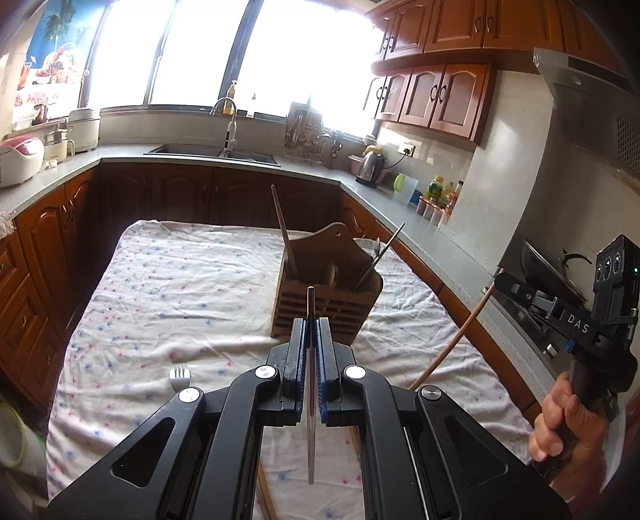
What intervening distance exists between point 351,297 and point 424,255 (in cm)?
51.1

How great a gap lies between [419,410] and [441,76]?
1463 millimetres

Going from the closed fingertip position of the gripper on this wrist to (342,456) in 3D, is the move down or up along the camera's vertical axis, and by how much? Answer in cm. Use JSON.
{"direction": "down", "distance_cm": 20.5}

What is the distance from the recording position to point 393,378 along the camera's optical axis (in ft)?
1.179

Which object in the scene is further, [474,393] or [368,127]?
[368,127]

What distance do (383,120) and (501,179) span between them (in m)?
0.993

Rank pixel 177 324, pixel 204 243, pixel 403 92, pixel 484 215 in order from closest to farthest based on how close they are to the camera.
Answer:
pixel 177 324 → pixel 204 243 → pixel 484 215 → pixel 403 92

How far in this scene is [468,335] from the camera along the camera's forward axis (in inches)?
21.11

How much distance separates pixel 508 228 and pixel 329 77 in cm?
176.4

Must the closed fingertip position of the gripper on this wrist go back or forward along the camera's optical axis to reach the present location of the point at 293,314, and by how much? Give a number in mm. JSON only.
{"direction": "forward", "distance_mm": 230}

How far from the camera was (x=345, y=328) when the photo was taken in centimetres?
38.5

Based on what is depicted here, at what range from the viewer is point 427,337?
18.35 inches

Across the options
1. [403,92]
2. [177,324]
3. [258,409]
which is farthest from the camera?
[403,92]

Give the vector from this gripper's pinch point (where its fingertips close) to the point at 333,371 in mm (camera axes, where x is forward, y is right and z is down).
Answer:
(-51, 9, 3)

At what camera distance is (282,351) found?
0.314 ft

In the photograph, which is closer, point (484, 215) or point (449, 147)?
point (484, 215)

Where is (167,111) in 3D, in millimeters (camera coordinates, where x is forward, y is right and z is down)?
(1335, -1024, -1098)

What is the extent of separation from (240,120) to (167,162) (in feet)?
2.370

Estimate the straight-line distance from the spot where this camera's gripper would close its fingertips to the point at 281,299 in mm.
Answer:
215

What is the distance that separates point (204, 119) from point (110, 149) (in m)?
0.713

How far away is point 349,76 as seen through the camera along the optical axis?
162.9 cm

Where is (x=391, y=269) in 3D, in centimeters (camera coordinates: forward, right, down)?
(68.5, 24.0, 1.8)

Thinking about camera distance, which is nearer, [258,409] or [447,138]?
[258,409]

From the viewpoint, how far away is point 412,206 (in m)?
1.354

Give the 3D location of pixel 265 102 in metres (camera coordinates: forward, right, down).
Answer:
(1.610, -0.332, -1.247)

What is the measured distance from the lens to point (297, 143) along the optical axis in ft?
5.066

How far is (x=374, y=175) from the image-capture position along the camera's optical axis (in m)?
1.429
